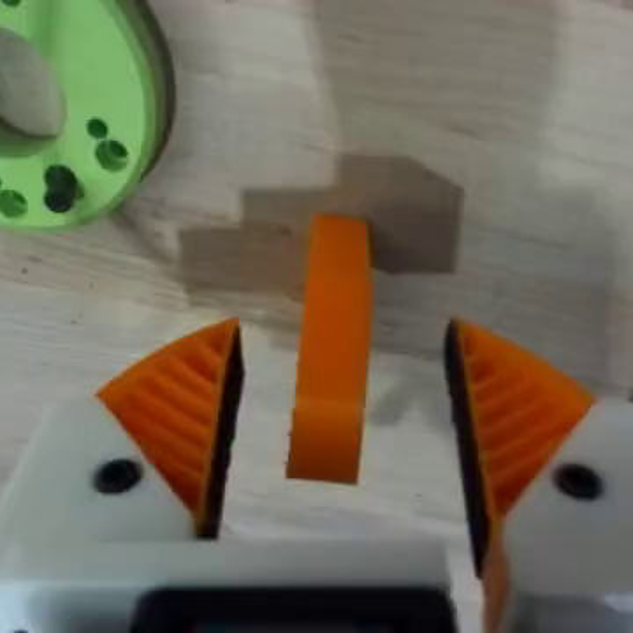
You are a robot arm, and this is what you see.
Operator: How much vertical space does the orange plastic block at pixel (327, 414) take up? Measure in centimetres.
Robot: I'd say 8.7 centimeters.
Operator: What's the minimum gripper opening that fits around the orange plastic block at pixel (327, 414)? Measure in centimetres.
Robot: Around 1.9 centimeters across.
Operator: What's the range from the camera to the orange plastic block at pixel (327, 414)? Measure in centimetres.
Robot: Depth: 17.1 centimeters.
